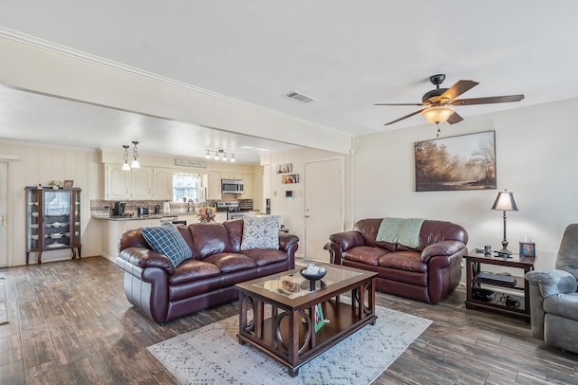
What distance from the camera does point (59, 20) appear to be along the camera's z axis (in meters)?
1.96

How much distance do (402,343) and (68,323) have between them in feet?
11.2

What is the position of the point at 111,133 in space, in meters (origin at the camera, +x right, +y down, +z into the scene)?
(-3.08, -1.03, 5.02)

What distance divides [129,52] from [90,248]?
593 cm

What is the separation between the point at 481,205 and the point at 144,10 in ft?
14.9

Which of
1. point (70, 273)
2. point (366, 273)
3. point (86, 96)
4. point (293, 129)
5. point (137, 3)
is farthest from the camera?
point (70, 273)

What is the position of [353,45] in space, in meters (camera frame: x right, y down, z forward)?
(0.52, -1.18, 2.33)

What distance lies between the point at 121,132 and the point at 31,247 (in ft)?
11.2

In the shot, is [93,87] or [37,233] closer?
[93,87]

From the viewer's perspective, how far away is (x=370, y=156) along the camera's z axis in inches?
210

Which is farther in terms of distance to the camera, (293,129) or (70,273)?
(70,273)

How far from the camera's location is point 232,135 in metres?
5.14

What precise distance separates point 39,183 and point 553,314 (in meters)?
8.41

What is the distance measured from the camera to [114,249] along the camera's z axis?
6071 millimetres

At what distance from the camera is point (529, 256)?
334 centimetres

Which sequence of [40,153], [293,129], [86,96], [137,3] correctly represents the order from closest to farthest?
[137,3]
[86,96]
[293,129]
[40,153]

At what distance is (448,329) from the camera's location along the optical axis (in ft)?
9.37

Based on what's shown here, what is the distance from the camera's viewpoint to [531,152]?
3.75 meters

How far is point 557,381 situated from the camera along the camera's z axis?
202 cm

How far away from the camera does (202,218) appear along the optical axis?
204 inches

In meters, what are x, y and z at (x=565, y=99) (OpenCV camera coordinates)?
(3.38, -1.14, 3.52)

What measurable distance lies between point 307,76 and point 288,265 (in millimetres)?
2736

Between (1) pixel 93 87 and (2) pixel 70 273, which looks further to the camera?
(2) pixel 70 273
